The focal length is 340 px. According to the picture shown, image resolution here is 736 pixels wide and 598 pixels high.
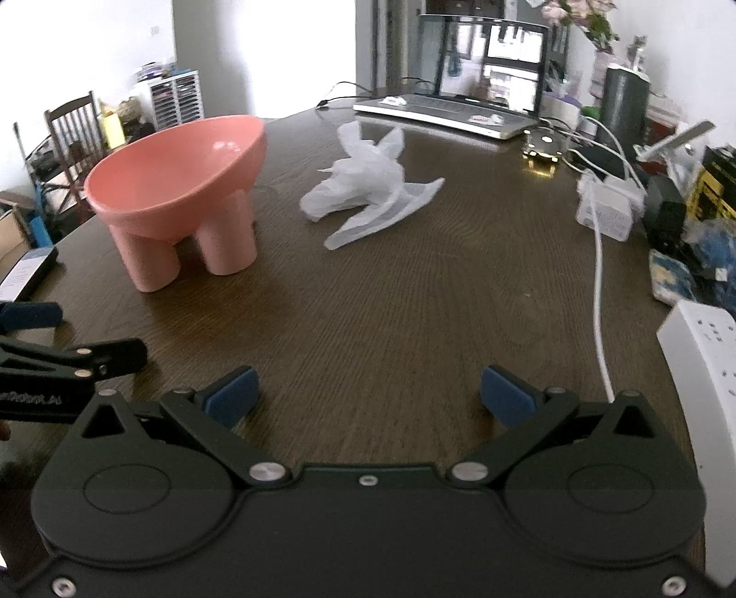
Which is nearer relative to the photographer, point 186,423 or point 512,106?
point 186,423

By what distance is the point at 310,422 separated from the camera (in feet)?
0.404

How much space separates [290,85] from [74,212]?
2595mm

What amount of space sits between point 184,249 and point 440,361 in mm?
191

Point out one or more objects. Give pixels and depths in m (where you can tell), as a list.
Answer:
- crumpled white wipe [368,184]: 0.255 m
- bowl [180,170]

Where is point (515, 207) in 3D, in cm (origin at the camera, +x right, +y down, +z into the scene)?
(12.7, -6.6, 26.8)

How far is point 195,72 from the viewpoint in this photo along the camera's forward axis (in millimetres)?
2238

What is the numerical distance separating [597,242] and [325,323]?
0.214 m

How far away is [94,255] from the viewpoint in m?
0.228

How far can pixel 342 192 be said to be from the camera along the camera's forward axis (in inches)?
10.03

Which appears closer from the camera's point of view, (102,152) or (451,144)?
(451,144)

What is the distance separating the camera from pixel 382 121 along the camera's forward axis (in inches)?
20.25

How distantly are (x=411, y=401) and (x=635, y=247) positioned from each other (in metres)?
0.239

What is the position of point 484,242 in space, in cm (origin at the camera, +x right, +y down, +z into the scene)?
(8.1, -2.9, 22.6)

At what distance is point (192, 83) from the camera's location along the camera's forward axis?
2.304 metres

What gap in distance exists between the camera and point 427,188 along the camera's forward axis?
273 mm

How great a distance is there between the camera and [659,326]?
0.151m
